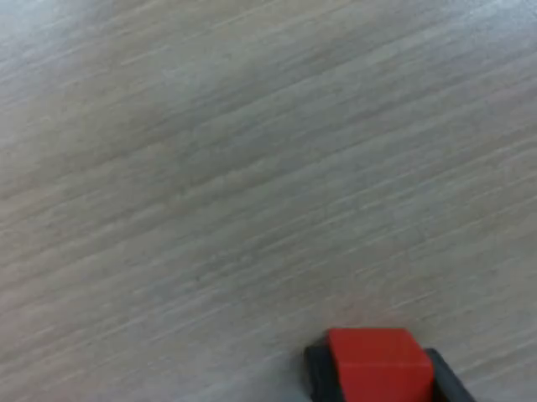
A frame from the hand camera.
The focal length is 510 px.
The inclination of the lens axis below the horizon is 82°.
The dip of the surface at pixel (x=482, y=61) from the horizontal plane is 0°.
